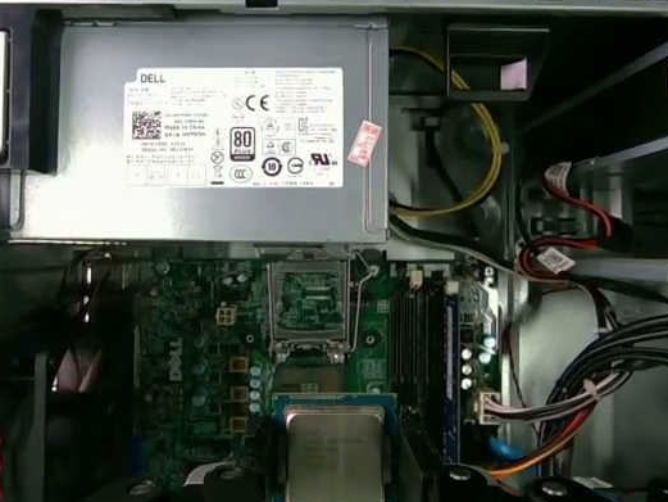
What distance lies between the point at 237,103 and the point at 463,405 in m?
0.23

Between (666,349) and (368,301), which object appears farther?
(368,301)

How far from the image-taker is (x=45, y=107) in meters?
0.17

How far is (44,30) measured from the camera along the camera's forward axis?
16.7 centimetres

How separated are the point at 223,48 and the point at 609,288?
8.49 inches

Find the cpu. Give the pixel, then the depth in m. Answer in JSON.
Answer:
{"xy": [336, 458], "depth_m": 0.151}

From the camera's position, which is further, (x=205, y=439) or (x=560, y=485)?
(x=205, y=439)

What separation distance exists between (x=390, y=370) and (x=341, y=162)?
0.18 m

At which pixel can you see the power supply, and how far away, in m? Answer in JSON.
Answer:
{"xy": [204, 135], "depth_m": 0.176}

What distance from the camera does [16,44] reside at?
0.528 ft

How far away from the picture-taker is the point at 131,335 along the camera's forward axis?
0.853 ft

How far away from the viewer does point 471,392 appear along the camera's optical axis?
316 mm

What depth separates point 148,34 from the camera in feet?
0.57

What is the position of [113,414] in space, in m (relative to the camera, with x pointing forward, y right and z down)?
(0.255, -0.113, 0.083)

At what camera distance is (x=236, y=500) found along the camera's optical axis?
95mm

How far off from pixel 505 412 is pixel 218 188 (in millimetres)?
210

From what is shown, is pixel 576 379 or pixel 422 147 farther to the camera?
pixel 422 147

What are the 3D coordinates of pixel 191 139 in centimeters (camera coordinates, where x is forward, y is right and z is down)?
(17.5, -5.0, -3.9)

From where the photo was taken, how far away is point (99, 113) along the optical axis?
0.17 meters
